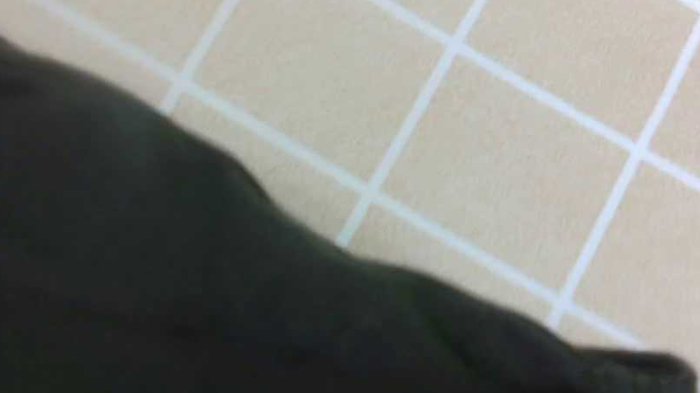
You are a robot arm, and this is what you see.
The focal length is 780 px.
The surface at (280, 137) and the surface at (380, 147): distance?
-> 2.3 centimetres
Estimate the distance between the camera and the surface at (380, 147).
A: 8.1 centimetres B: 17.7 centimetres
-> B
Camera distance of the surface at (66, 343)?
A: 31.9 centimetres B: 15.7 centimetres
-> B
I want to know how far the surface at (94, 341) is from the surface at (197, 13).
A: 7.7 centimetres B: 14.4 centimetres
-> A
